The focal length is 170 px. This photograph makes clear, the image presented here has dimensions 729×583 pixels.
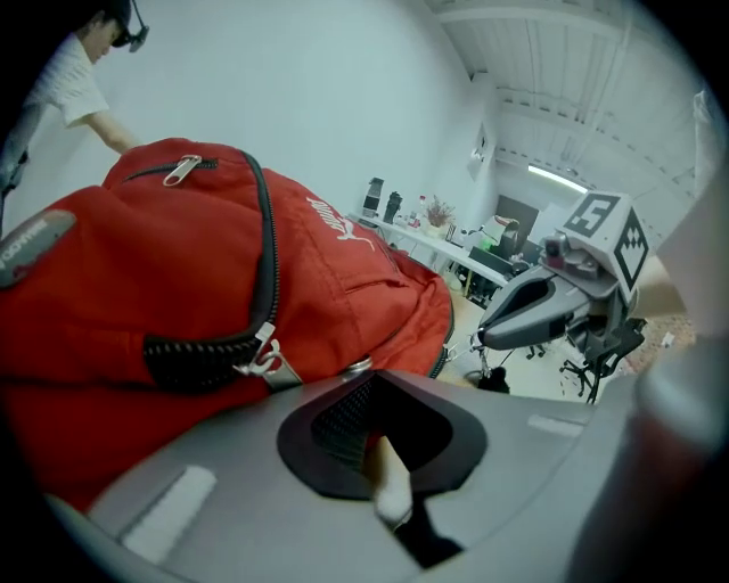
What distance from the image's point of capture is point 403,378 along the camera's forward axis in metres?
0.094

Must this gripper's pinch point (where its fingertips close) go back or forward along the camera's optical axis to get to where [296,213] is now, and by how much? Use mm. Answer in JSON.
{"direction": "forward", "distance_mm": 24}

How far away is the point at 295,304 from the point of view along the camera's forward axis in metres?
0.082

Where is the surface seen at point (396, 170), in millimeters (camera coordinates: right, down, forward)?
(227, -916, 1153)

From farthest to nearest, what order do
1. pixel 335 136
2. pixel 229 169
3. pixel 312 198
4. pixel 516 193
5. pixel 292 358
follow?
1. pixel 516 193
2. pixel 335 136
3. pixel 312 198
4. pixel 229 169
5. pixel 292 358

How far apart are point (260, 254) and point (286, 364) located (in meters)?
0.049

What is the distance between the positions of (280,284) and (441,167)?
6.736ft

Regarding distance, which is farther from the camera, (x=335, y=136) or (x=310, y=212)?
(x=335, y=136)

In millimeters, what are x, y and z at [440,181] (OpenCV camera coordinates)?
(756, -1122, 1534)

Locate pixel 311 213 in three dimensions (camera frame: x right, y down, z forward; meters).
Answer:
(-0.050, -0.068, 0.142)

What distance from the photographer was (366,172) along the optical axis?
999 mm

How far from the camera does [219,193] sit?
8.1cm

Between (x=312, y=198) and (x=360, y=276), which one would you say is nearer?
(x=360, y=276)

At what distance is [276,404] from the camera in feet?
0.201

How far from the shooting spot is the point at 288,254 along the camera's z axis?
0.339 ft

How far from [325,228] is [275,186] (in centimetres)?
6.7

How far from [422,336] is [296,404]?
13.9 cm

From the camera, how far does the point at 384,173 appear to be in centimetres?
109.9

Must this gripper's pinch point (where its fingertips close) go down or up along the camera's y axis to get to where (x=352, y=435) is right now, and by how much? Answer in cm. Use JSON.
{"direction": "down", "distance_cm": 2.5}

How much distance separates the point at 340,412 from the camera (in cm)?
7.0

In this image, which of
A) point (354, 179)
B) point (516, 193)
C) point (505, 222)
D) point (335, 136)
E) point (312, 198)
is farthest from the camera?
point (516, 193)

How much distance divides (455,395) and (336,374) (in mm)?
59

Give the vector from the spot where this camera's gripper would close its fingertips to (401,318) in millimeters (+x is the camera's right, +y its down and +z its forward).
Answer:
(21, -29, 33)

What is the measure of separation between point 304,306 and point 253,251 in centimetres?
3.6

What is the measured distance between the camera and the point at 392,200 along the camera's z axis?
3.266 ft

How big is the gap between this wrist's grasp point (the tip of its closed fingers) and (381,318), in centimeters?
3.4

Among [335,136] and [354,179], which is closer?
[335,136]
